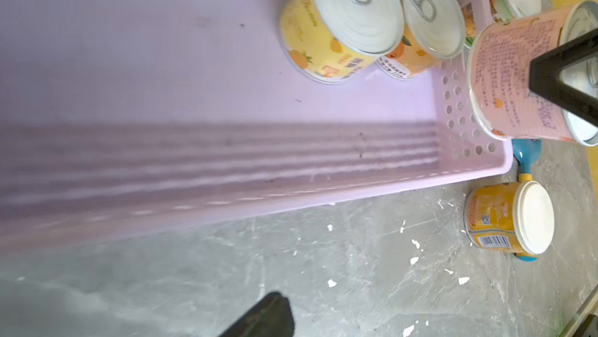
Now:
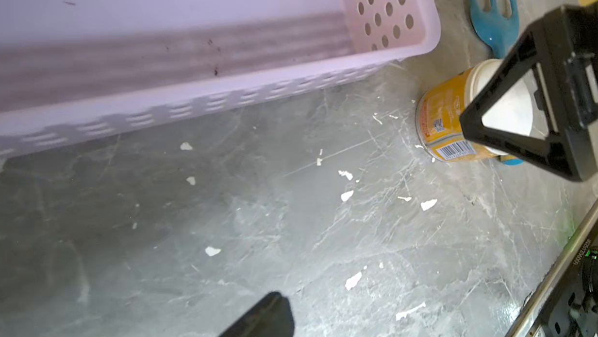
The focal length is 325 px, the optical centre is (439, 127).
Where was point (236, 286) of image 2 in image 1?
[340, 314]
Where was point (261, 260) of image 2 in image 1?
[357, 298]
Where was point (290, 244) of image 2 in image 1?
[375, 290]
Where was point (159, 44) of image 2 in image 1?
[331, 130]
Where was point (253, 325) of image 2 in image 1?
on the gripper
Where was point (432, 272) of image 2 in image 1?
out of view
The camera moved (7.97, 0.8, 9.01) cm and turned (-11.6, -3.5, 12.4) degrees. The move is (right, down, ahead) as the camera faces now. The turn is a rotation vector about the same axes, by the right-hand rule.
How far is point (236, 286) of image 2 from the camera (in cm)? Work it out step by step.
Match in image 1: (340, 314)
Lens distortion: small, but non-square pixels can throw off triangulation
Depth by eye ≈ 18.4 cm
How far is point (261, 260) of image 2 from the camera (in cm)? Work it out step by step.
Match in image 1: (357, 298)
Lens distortion: small, but non-square pixels can throw off triangulation
Depth by eye ≈ 19.3 cm
